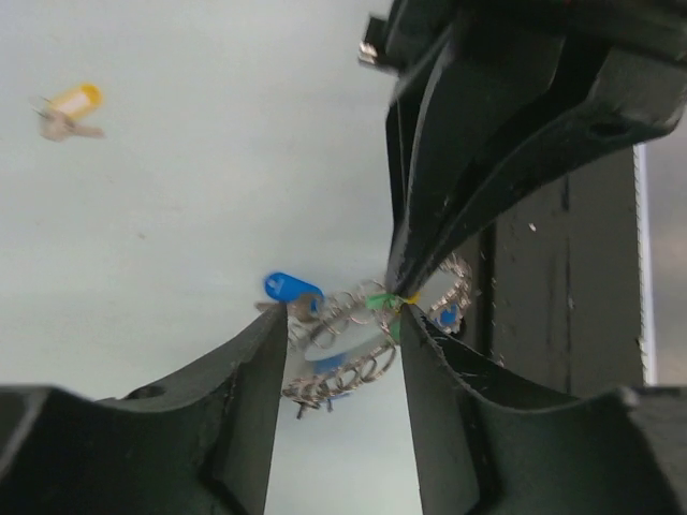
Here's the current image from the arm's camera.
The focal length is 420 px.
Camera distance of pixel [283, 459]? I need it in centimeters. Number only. 31.2
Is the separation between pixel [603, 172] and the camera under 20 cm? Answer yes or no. No
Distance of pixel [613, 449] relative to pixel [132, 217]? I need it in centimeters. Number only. 37.8
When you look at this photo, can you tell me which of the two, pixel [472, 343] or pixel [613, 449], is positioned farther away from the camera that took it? pixel [472, 343]
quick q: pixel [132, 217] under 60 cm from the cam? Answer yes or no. Yes
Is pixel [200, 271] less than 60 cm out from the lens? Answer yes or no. Yes
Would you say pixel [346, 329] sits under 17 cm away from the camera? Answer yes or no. No
